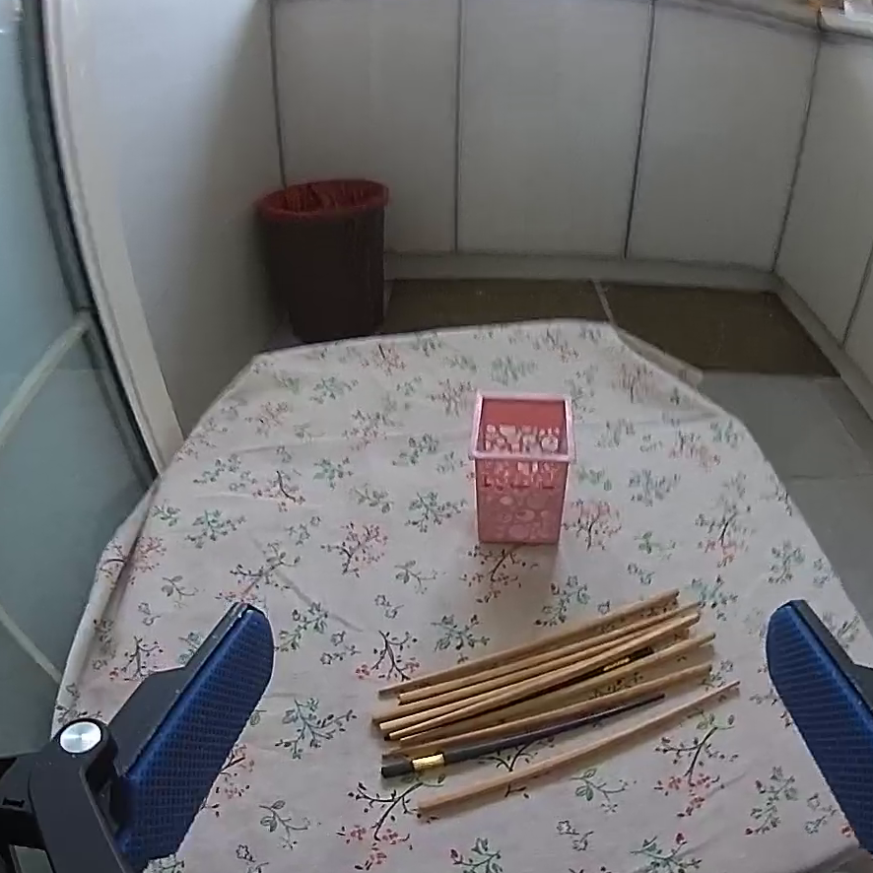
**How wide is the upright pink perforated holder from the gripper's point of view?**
about 2.7 inches

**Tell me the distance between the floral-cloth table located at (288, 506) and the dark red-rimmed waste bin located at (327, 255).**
about 27.5 inches

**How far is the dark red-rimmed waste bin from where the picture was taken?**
about 41.7 inches

